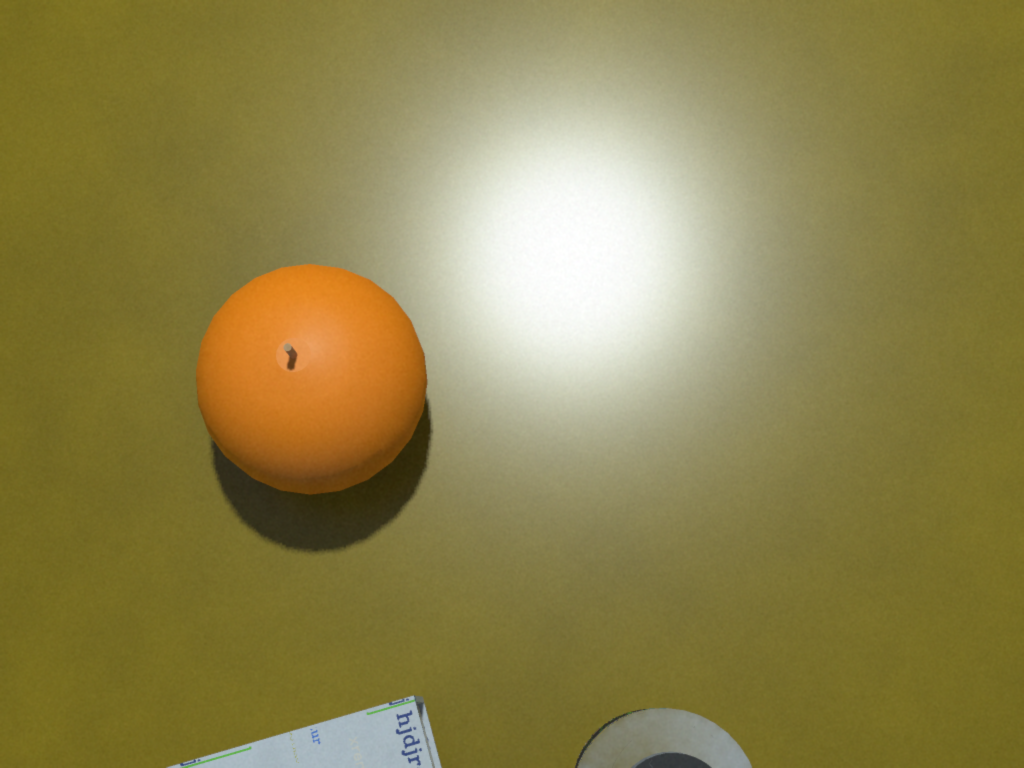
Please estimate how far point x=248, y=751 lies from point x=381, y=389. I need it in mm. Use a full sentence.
The 3D distance between point x=248, y=751 and point x=381, y=389 comes to 123 millimetres.
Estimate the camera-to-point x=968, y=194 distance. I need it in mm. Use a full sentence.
From the lens, point x=968, y=194 is about 548 millimetres away.
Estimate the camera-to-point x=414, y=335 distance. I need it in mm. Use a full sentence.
Point x=414, y=335 sits 501 millimetres from the camera.
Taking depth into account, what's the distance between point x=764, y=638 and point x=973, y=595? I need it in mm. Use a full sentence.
Point x=764, y=638 and point x=973, y=595 are 72 millimetres apart.
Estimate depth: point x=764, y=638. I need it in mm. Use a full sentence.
Point x=764, y=638 is at a depth of 518 millimetres.
